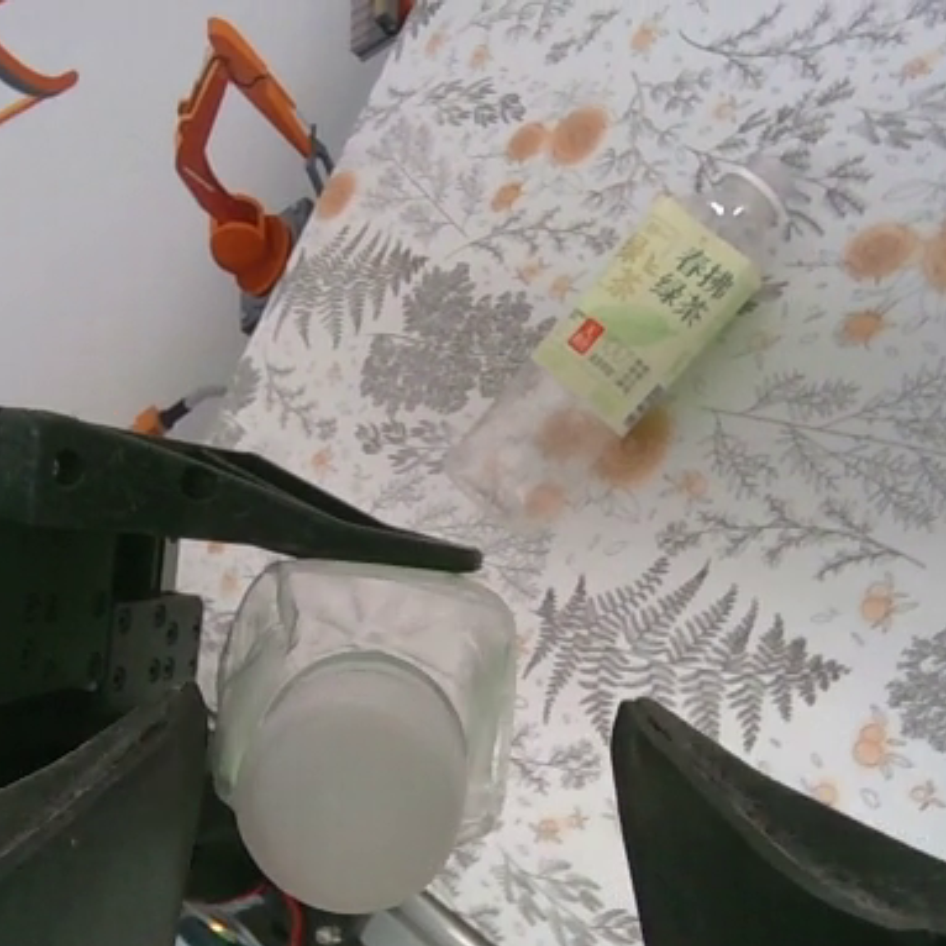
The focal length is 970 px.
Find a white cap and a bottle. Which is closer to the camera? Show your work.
White cap: pixel (347, 801), depth ≈ 13.3 cm
Bottle: pixel (616, 356), depth ≈ 46.2 cm
Depths: 13.3 < 46.2
Closer: white cap
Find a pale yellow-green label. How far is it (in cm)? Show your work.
Location: (675, 282)
Opposite edges: (582, 397), (716, 235)
Apparent size = sqrt((716 - 582)^2 + (397 - 235)^2) = 210 px
Real size ≈ 9.6 cm
Distance = focal length * real size / apparent size = 970 * 9.6 / 210 = 44.3 cm
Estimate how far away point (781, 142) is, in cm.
49.7
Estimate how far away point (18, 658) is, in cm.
20.6
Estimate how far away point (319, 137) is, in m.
0.811
